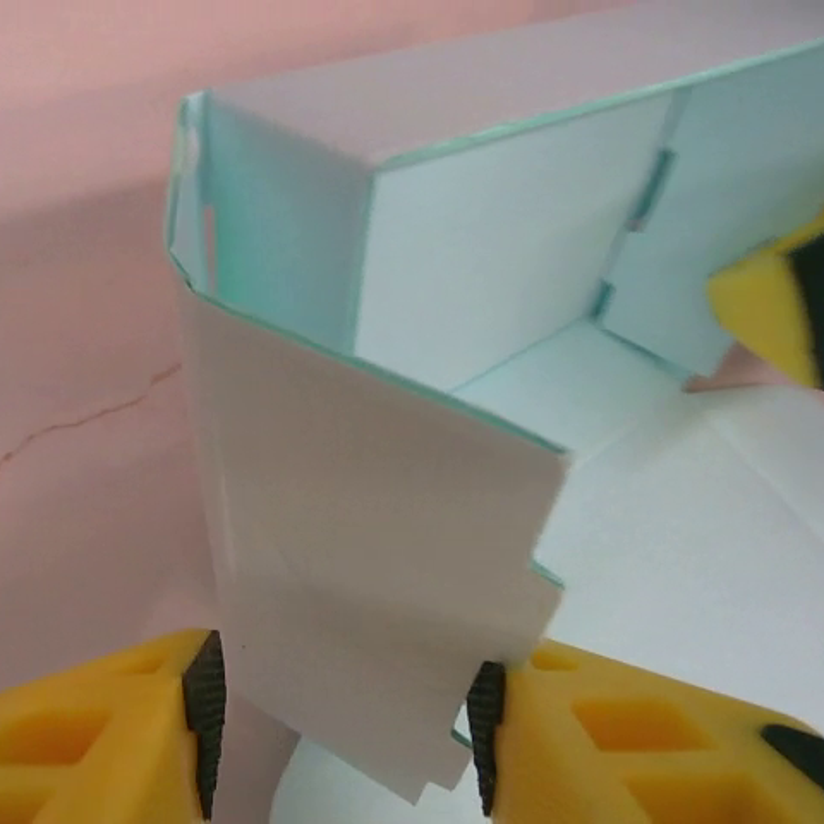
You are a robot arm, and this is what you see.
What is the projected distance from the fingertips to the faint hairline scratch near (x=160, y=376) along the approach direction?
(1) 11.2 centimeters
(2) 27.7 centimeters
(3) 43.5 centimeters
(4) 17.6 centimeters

1

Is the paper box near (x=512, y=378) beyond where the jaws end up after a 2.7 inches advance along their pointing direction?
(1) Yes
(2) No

1

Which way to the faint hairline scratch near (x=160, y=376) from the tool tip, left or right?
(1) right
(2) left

2

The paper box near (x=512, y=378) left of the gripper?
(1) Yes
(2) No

2

